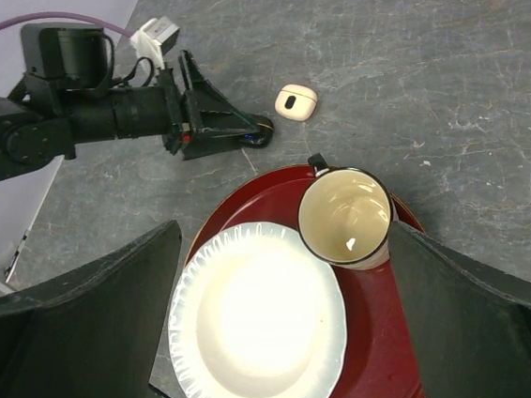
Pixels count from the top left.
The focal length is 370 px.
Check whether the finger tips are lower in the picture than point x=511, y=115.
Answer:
yes
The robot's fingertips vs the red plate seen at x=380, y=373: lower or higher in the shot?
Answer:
higher
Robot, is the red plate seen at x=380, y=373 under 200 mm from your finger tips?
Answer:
no
